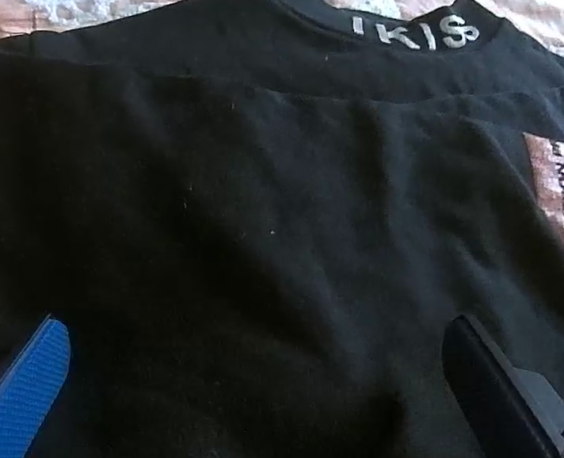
Query: How far is the spot at pixel 525,441 from where the picture was taken?
Result: 74 mm
Query: Straight-line distance, the black sweater at 222,227 to the spot at pixel 554,179?
Result: 147 mm
Query: Does the camera see the spot at pixel 452,208 from a shorter distance than the spot at pixel 248,347? Write 1 for yes and 0 for no.
Result: 0
Query: The black sweater at 222,227 — depth?
Result: 128 mm
Query: Where along the depth axis is the spot at pixel 11,215, counting from the camera?
Result: 119 mm
